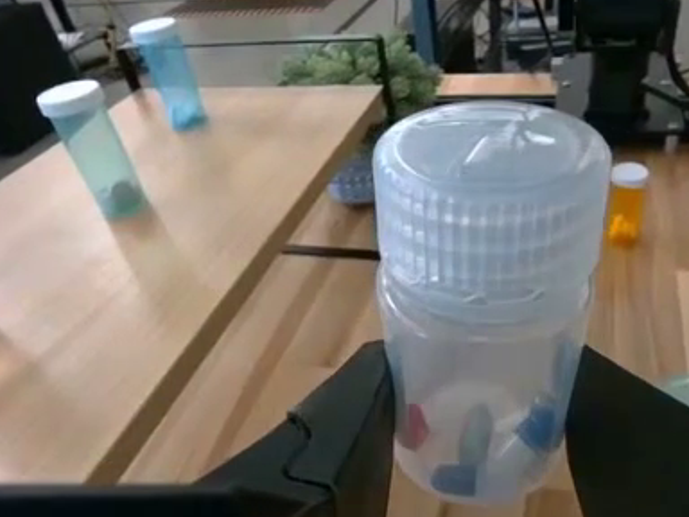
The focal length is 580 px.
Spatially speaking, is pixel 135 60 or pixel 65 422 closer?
pixel 65 422

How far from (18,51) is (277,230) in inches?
129.54

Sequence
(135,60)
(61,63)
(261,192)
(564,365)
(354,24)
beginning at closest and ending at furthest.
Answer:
(564,365) → (261,192) → (135,60) → (61,63) → (354,24)

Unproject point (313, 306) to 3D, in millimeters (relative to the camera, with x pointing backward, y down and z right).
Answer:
(-452, 36, -22)

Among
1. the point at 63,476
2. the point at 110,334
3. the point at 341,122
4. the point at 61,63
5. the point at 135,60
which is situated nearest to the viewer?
the point at 63,476

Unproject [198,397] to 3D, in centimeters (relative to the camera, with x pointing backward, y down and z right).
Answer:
(-40.2, 9.2, -9.5)

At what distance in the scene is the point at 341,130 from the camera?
1.133 feet

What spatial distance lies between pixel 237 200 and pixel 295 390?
0.480 feet

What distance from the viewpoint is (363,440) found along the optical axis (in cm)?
6.9

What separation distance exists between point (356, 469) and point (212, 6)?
4.89 metres

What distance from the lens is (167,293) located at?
0.25 m

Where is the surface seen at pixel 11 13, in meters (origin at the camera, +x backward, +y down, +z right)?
(-3.010, -1.150, -1.543)

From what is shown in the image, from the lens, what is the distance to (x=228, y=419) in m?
0.38

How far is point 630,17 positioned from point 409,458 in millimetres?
518

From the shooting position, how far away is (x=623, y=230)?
1.405ft

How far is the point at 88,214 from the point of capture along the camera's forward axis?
1.039ft

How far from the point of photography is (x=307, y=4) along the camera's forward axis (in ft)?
13.61

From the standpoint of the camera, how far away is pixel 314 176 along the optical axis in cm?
30.6

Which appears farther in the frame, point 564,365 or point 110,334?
point 110,334

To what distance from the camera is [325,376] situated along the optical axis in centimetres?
39.3

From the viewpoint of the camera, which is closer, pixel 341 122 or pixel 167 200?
pixel 167 200

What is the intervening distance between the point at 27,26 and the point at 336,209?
313.0 cm

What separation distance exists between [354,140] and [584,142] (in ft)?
0.92
